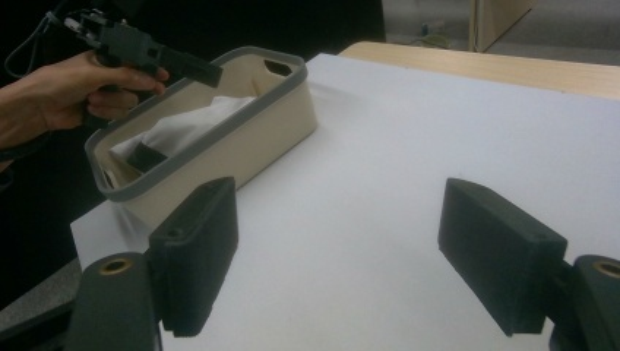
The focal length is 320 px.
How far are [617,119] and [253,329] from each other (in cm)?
37.5

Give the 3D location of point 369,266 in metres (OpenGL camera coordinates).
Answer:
(0.049, -0.076, -0.263)

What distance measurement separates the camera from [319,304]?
9.97 inches

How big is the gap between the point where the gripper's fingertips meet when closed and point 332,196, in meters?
0.221

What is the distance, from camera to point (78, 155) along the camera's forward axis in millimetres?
1096

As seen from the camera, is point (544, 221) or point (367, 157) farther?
point (367, 157)

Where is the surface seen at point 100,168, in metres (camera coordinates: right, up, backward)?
(-0.247, 0.008, -0.372)

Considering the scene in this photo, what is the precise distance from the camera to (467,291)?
0.226 meters

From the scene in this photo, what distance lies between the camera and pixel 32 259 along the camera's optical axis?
3.724ft

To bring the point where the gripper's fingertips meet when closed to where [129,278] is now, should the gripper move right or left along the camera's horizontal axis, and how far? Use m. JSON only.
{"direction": "left", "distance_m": 0.043}

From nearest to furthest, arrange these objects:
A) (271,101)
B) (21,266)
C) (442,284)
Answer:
(442,284) → (271,101) → (21,266)

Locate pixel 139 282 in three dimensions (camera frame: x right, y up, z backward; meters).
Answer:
(-0.031, -0.020, -0.058)

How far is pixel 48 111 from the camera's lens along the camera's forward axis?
31.5 centimetres

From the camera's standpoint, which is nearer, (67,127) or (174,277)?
(174,277)

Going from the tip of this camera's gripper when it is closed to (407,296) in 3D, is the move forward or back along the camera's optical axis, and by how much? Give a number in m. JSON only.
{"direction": "forward", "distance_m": 0.125}

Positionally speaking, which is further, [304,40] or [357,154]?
[304,40]

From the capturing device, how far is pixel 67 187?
3.647 feet

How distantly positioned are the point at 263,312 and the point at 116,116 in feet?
0.864

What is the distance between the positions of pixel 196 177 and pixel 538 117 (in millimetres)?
362

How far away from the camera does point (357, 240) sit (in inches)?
11.24

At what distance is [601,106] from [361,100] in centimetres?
25.6

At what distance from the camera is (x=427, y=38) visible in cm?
194.2

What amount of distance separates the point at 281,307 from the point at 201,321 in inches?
8.10

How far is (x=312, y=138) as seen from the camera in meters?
0.419

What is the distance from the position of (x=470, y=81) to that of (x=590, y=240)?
0.245m

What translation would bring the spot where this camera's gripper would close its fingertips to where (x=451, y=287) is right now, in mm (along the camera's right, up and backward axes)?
(95, -75, -119)

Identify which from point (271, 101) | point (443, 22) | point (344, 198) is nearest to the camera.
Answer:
point (344, 198)
